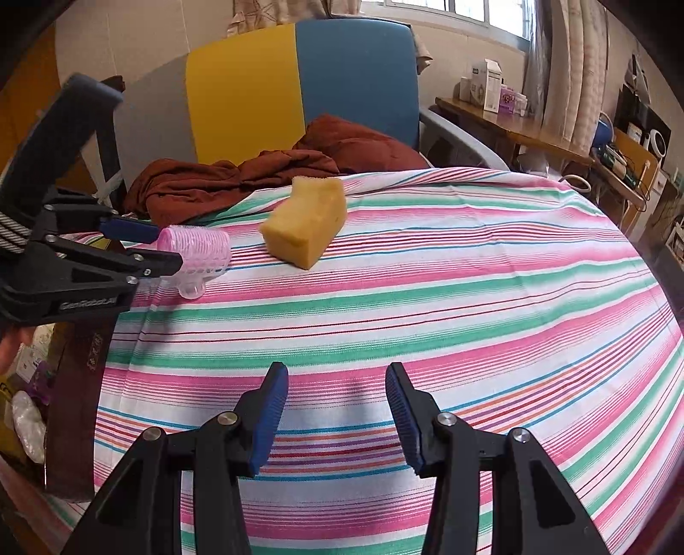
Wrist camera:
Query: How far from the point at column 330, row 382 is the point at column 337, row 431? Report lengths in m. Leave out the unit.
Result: 0.033
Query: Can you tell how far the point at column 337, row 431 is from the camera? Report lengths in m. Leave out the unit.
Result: 0.145
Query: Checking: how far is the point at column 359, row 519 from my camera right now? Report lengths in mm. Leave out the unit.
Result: 108
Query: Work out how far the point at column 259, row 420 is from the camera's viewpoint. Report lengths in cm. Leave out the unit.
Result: 8.0
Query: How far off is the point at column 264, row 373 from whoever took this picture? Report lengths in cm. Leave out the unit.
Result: 17.2
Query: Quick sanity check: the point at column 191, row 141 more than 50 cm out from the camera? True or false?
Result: true
